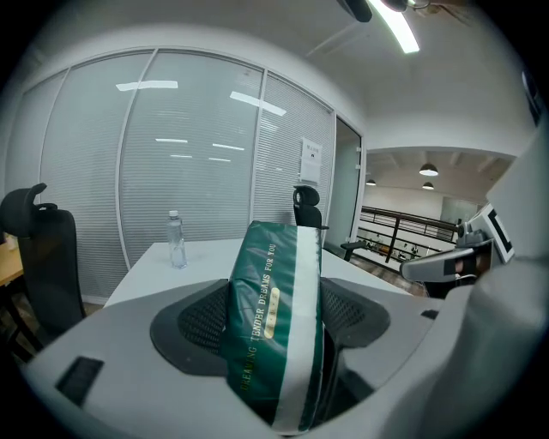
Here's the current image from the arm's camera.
how far past the surface at (358, 274) is the surface at (335, 241), depth-wise Answer: 1.74 metres.
What depth does the camera see the surface at (381, 140) at? Answer: 1.71 metres.
Who is nearer to the camera, the surface at (251, 185) or the surface at (332, 218)? Answer: The surface at (251, 185).
checking depth order, the surface at (268, 166) or the surface at (358, 136) nearer the camera? Answer: The surface at (268, 166).
Let me check the distance from the surface at (335, 241) to the surface at (268, 166). Answer: 1.87 metres.
